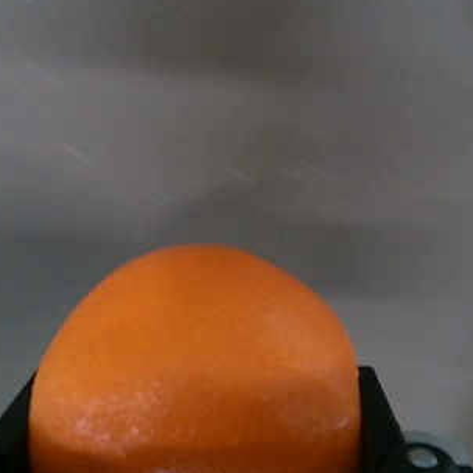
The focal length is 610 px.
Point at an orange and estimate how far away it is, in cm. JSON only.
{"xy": [195, 400], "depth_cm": 11.2}
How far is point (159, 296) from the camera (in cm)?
12.4
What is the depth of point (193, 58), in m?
0.19
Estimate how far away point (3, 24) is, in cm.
18.5
